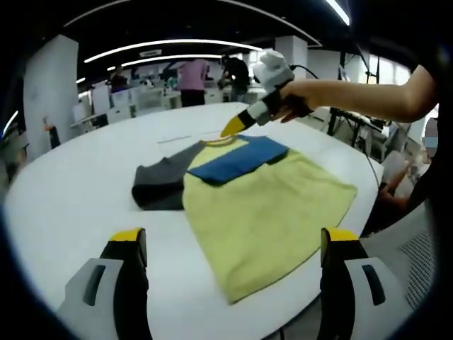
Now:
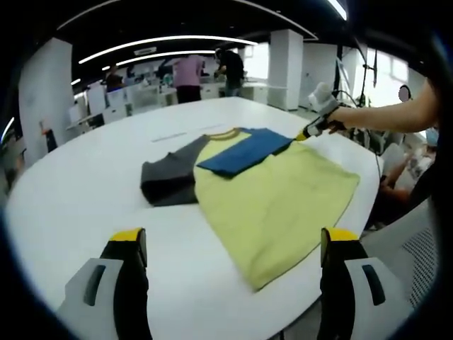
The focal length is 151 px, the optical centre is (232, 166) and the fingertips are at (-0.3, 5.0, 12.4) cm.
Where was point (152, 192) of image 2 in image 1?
[143, 196]
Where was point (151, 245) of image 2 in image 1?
[148, 247]
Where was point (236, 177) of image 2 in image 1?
[225, 185]
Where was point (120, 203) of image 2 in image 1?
[112, 205]
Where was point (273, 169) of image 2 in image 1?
[266, 178]
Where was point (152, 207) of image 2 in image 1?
[142, 211]
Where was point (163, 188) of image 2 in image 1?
[153, 193]
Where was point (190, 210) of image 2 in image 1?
[178, 216]
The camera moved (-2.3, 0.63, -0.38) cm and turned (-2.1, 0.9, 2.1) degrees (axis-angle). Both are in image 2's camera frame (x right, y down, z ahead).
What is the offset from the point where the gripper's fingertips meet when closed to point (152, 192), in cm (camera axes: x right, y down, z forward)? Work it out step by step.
Match in image 1: (143, 196)
Lens distortion: too large to triangulate
Depth ~ 25.0 cm
Right of the camera ~ -15.0 cm
Down from the camera ~ 5.0 cm
From the fingertips = (right, down, depth) - fingertips = (-15.0, 5.0, 25.0) - (-0.3, 5.0, 12.4) = (-14.7, 0.0, 12.6) cm
Between the fingers? no
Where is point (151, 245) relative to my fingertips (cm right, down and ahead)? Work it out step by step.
Match in image 1: (148, 247)
Lens distortion: too large to triangulate
Depth ~ 17.7 cm
Right of the camera ~ -12.0 cm
Down from the camera ~ 11.7 cm
From the fingertips = (right, down, depth) - fingertips = (-12.0, 11.7, 17.7) - (-0.3, 5.0, 12.4) = (-11.7, 6.7, 5.3) cm
Between the fingers? no
